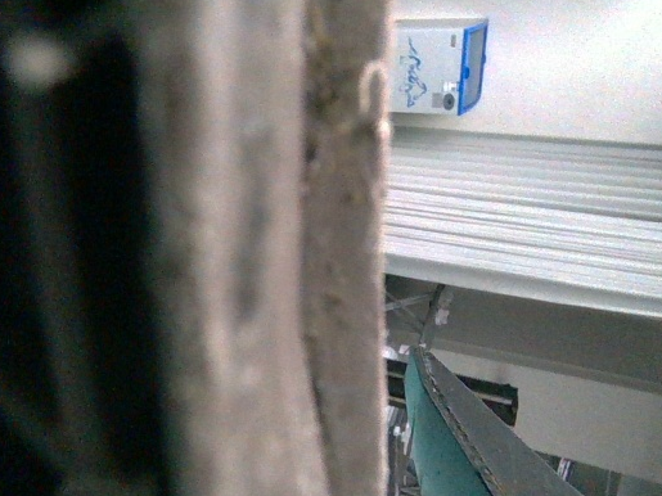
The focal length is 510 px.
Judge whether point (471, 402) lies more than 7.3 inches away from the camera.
No.
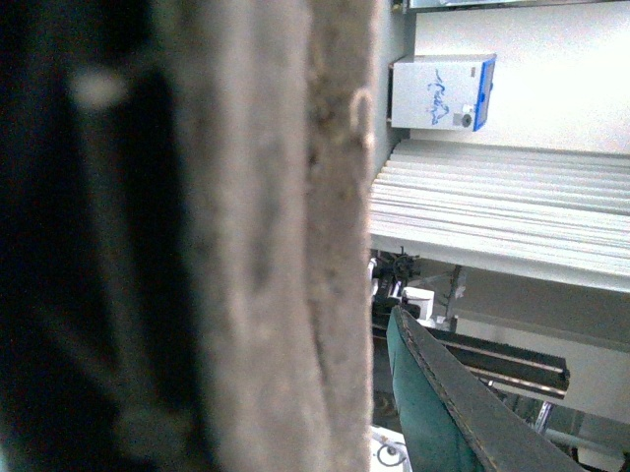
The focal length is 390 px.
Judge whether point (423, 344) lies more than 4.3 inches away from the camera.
No.
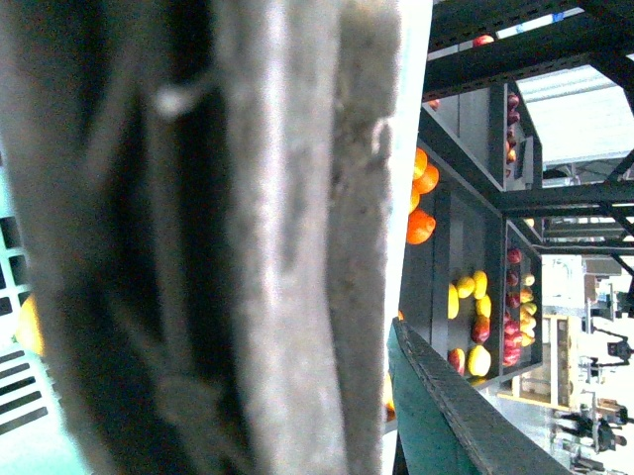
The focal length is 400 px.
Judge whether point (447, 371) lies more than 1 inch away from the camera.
Yes.
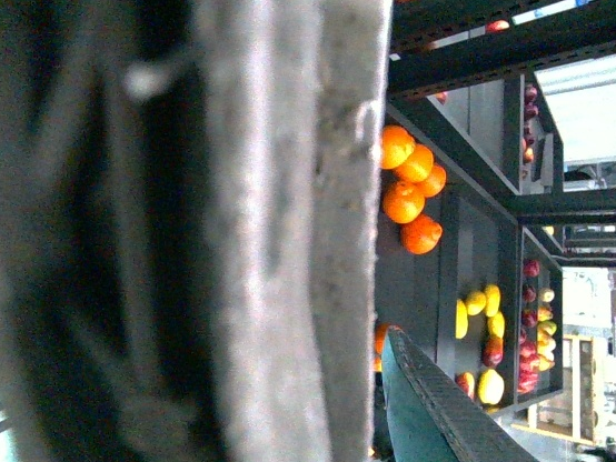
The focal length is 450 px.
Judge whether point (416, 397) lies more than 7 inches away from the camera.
No.
